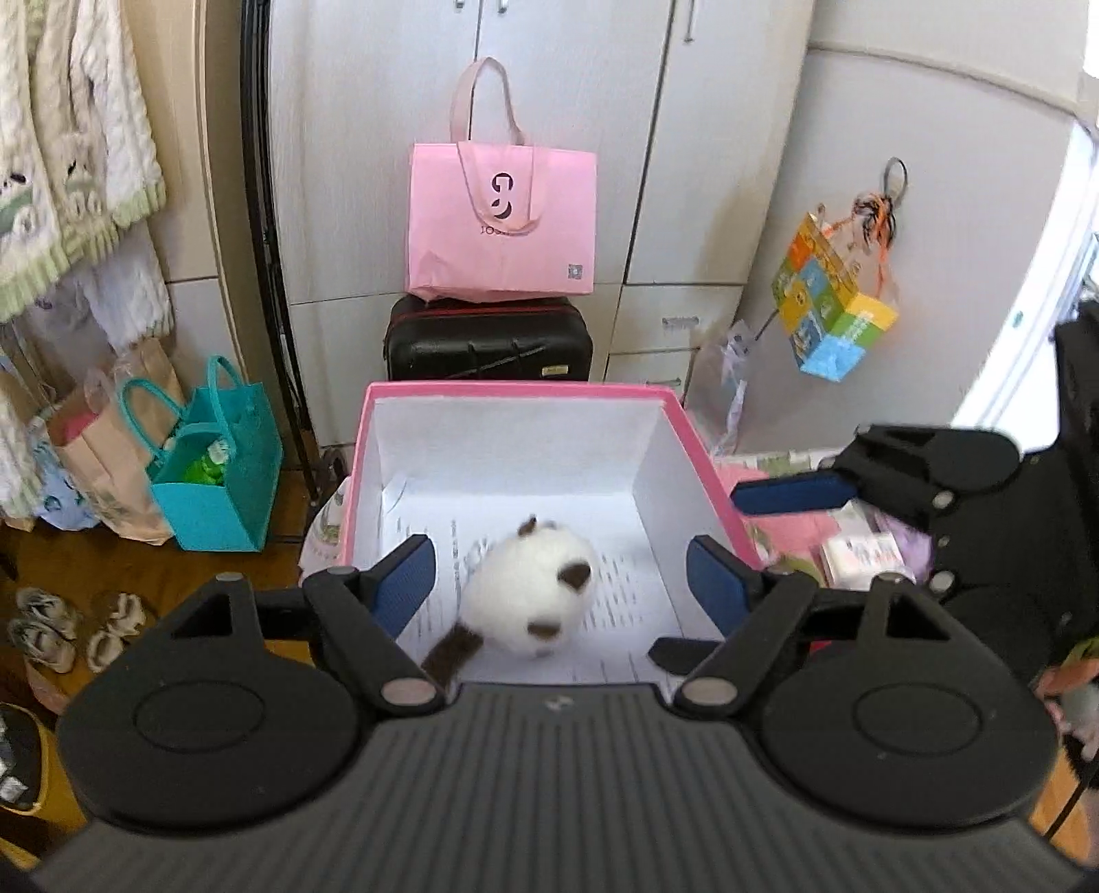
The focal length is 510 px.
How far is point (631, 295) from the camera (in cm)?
111.6
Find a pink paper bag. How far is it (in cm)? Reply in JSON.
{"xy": [501, 221], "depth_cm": 79.2}
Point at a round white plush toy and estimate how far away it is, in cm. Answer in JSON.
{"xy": [528, 593], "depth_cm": 26.5}
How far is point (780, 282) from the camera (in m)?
0.96
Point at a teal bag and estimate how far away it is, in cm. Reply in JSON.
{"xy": [211, 519], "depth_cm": 74.1}
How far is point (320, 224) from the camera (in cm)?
79.9
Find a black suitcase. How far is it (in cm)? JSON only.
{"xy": [440, 339], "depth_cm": 81.1}
